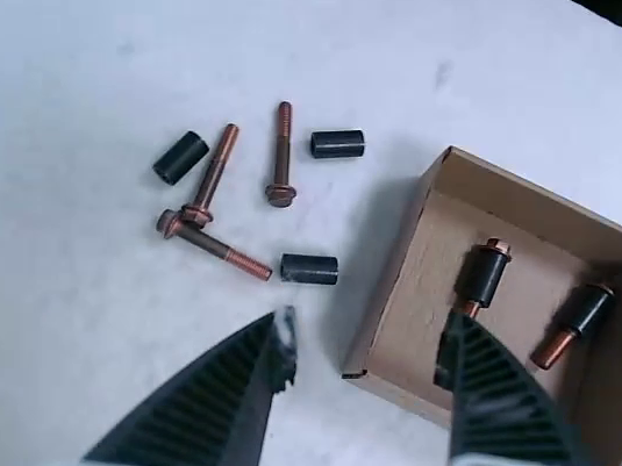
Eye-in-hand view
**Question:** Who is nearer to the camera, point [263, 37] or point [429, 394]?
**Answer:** Point [429, 394]

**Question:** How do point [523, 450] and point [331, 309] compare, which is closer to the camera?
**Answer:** Point [523, 450]

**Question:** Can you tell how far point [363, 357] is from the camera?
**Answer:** About 0.281 m

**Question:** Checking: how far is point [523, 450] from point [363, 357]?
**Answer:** About 0.201 m

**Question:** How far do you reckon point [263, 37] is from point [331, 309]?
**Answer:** About 0.200 m

